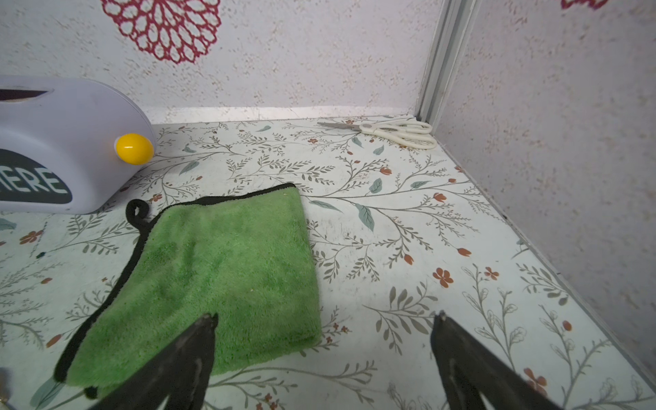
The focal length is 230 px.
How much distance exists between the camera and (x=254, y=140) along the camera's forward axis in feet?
1.19

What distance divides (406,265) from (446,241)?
0.183ft

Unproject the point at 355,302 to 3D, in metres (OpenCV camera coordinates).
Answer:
(0.025, 0.078, 0.187)

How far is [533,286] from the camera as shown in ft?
0.66

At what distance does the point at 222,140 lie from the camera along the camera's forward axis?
36.0 cm

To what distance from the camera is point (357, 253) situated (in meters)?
0.22

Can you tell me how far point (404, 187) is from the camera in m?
0.29

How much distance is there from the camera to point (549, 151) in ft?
0.88

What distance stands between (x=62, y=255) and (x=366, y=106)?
468 millimetres

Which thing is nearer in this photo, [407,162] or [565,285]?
[565,285]

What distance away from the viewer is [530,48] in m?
0.28

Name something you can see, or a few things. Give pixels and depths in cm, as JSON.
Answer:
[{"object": "folded green microfibre cloth", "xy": [220, 277], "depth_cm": 18.3}]

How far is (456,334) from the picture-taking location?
77 millimetres

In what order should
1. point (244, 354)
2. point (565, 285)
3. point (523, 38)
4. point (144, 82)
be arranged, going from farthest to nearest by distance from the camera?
point (144, 82) > point (523, 38) > point (565, 285) > point (244, 354)

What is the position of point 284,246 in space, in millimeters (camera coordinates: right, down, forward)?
(-37, 39, 207)

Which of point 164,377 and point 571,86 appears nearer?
point 164,377

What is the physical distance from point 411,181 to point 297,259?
0.18 meters

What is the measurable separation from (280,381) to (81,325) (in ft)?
0.51
